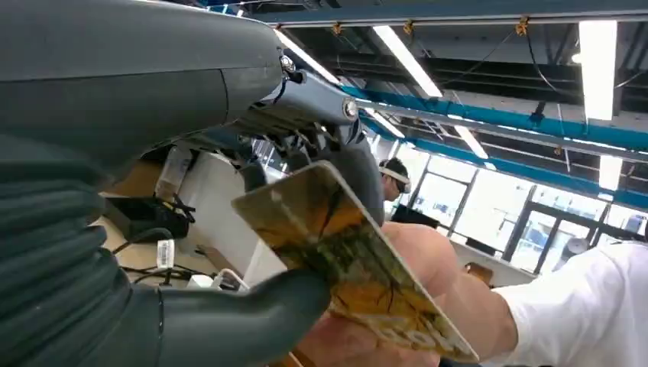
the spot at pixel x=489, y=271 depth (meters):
2.627
